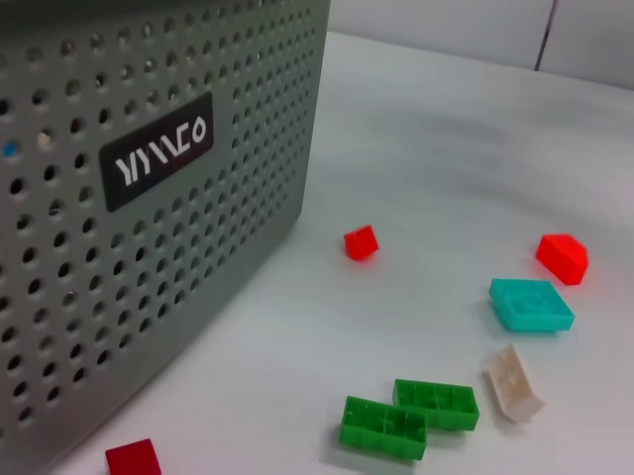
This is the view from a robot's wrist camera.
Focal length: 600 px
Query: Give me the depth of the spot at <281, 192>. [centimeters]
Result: 31.0
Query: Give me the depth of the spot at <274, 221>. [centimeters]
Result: 31.3
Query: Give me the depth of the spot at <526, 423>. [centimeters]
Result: 25.3
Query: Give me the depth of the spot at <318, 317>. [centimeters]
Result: 29.9
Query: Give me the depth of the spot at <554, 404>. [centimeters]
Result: 26.4
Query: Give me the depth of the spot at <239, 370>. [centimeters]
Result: 26.2
